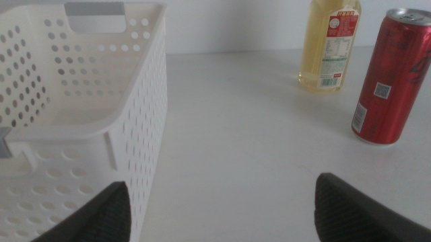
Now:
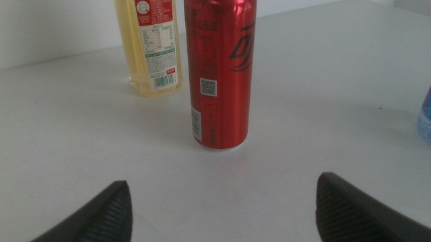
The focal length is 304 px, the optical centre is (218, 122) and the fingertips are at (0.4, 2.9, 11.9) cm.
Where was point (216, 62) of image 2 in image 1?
[396, 72]
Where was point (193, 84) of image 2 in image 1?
[368, 86]
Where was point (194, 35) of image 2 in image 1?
[382, 50]
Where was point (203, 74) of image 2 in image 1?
[381, 79]
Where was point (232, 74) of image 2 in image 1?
[406, 84]
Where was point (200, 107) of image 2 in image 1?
[368, 105]
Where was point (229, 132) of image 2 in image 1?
[386, 130]
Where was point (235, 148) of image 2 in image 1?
[386, 146]
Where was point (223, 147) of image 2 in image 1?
[377, 142]
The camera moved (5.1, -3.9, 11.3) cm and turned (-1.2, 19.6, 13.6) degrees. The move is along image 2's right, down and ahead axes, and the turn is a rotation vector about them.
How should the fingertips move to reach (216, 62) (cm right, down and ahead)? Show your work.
Match in image 1: (396, 72)
Lens distortion: small
Without the rotation = (396, 72) rotated by (1.2, -19.6, -13.6) degrees = (262, 47)
Disparity in x = 262 - 216 = 46 px
Pixels from centre = 262 - 218 = 44 px
Depth = (focal length * move right - pixels from centre * move ahead) / disparity = (304 * 5.1 - 44 * 11.3) / 46 = (1550.4 - 497.2) / 46 = 1053.2 / 46 = 22.9 cm
Right of the camera = (x - centre x) * depth / focal length = (216 - 218) * 22.9 / 304 = -0.2 cm
Down from the camera = (y - centre y) * depth / focal length = (62 - 122) * 22.9 / 304 = -4.5 cm
Offset = (right, down, depth) - fingertips = (-0.2, -4.5, 22.9) - (0.4, 2.9, 11.9) = (-0.6, -7.4, 11.0) cm
Would closing now pinch that exact spot? no
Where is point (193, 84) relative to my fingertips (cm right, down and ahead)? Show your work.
Match in image 1: (368, 86)
Lens distortion: small
Without the rotation = (368, 86) rotated by (1.2, -19.6, -13.6) degrees = (243, 64)
Disparity in x = 243 - 193 = 50 px
Pixels from centre = 243 - 218 = 25 px
Depth = (focal length * move right - pixels from centre * move ahead) / disparity = (304 * 5.1 - 25 * 11.3) / 50 = (1550.4 - 282.5) / 50 = 1267.9 / 50 = 25.4 cm
Right of the camera = (x - centre x) * depth / focal length = (193 - 218) * 25.4 / 304 = -2.1 cm
Down from the camera = (y - centre y) * depth / focal length = (84 - 122) * 25.4 / 304 = -3.2 cm
Offset = (right, down, depth) - fingertips = (-2.1, -3.2, 25.4) - (0.4, 2.9, 11.9) = (-2.5, -6.1, 13.5) cm
Would closing now pinch that exact spot? no
